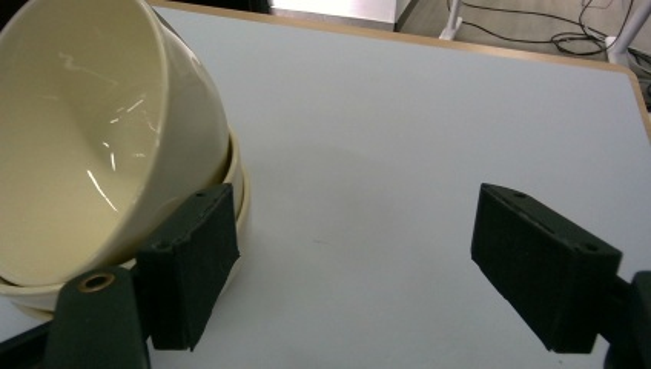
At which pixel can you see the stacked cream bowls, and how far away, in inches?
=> column 94, row 154, 7.5 inches
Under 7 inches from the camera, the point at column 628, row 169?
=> No.
